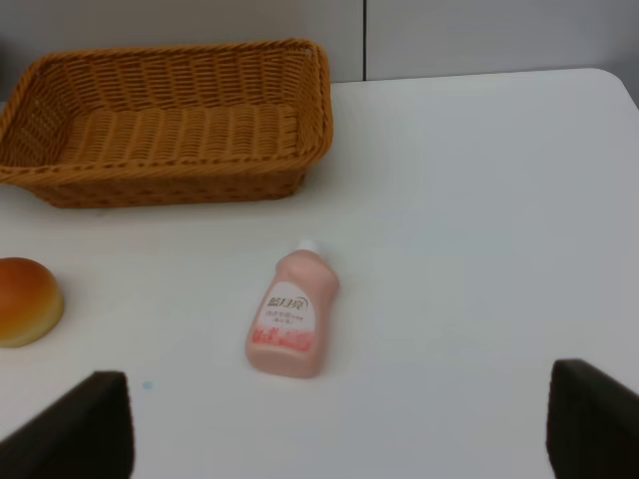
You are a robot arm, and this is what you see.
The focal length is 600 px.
Compute the depth of the spot at pixel (272,323) in camera coordinates. [inches] -> Depth: 16.1 inches.
Does the spot at pixel (165,439) appear closer to the camera than the spot at pixel (187,45) in this picture? Answer yes or no. -> yes
From this vantage point, how far off is the spot at pixel (452,153)? [inches] -> It's roughly 22.7 inches from the lens.
Depth reading at the spot at pixel (108,442)? [inches] -> I'd say 4.4 inches.
